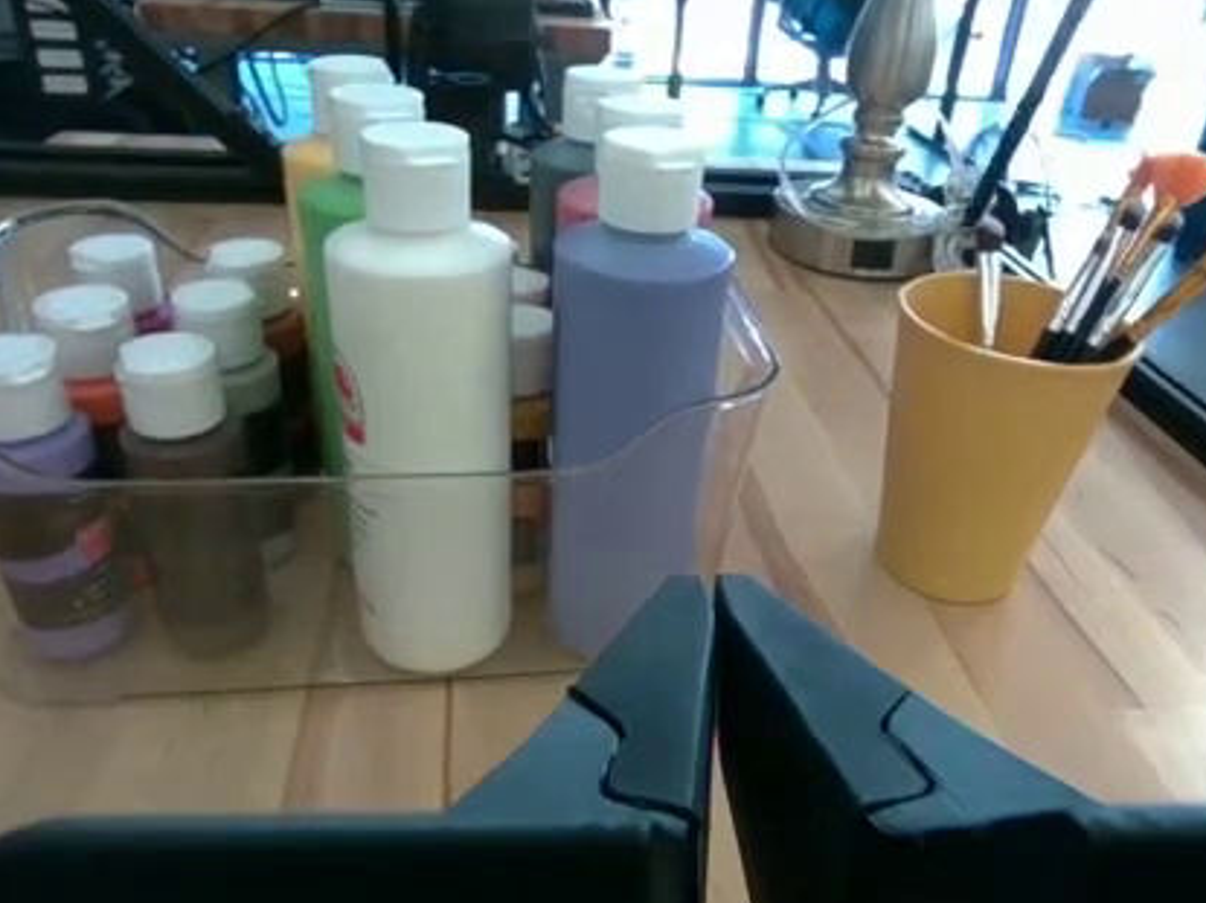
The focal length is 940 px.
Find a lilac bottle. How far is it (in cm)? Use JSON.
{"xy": [640, 265], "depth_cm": 24.3}
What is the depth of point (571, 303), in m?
0.252
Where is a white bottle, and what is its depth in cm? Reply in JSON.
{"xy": [417, 262], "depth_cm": 22.9}
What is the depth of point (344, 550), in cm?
26.8
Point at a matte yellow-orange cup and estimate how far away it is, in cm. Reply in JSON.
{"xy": [998, 413], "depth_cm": 30.2}
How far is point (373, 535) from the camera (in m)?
0.263
